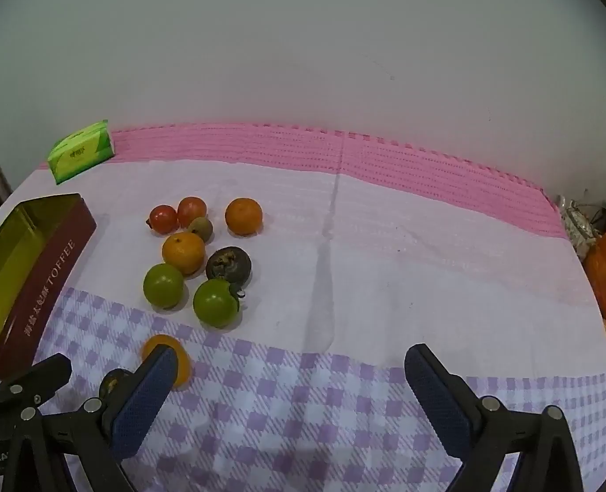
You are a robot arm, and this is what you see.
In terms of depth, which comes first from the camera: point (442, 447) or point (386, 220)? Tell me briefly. Point (442, 447) sits closer.
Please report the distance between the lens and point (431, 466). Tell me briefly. Approximately 126 mm.
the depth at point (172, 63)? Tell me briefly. I'd estimate 385 mm.
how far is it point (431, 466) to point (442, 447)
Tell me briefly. Best guess: 16 mm.
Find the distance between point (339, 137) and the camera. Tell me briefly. About 414 mm.
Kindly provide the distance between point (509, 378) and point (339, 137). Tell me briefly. Close to 399 mm.
